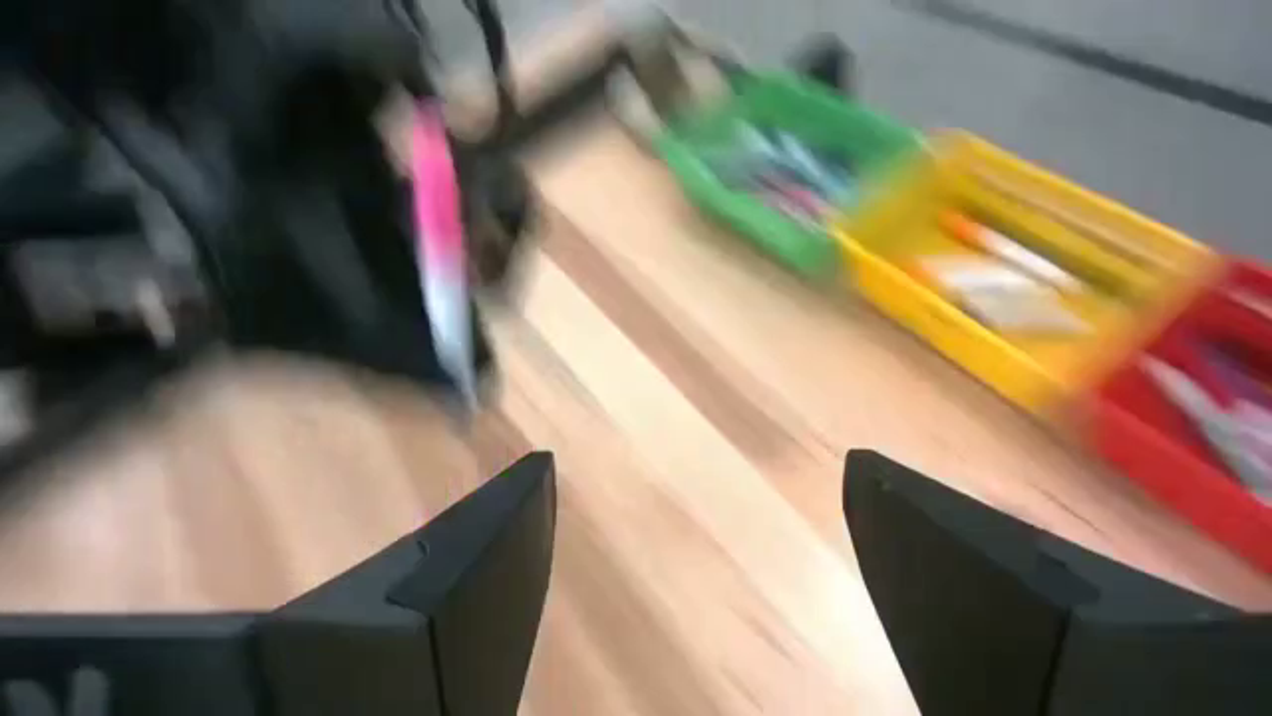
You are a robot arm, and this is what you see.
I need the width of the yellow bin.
roughly 15.8 centimeters
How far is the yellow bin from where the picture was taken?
roughly 34.7 centimeters
